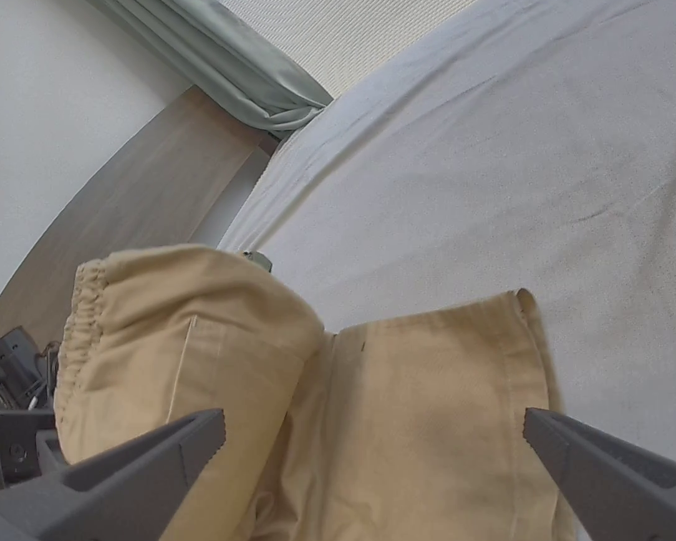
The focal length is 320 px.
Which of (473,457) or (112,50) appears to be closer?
(473,457)

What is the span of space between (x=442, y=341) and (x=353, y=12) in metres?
1.263

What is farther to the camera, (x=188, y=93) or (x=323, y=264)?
(x=188, y=93)

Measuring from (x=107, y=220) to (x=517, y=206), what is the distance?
3.677 ft

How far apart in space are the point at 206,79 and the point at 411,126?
1.101 meters

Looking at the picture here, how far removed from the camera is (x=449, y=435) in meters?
0.172

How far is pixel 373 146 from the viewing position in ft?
1.778

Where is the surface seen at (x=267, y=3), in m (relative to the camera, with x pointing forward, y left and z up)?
(1.019, 0.302, 1.030)

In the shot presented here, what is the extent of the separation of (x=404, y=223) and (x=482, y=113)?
0.174 meters

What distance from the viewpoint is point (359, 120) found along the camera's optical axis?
724mm

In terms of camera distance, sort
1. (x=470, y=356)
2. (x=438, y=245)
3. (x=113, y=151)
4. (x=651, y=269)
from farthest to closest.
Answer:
1. (x=113, y=151)
2. (x=438, y=245)
3. (x=470, y=356)
4. (x=651, y=269)

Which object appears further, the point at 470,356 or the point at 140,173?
the point at 140,173

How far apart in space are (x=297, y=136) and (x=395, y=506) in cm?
127.6

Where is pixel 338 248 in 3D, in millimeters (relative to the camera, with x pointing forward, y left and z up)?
(423, 0, 29)

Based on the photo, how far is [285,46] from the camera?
3.785 ft

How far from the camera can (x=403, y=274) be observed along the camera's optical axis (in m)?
0.295

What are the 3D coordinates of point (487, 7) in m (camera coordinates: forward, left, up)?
(0.607, -0.362, 0.662)

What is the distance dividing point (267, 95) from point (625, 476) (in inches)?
56.48

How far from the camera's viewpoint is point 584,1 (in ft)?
1.007

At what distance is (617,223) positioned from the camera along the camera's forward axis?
0.158m

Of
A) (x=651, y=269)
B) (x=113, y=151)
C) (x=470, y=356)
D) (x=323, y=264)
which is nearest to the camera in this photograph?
(x=651, y=269)

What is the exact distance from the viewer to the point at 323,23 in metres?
1.044

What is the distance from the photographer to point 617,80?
0.203 m
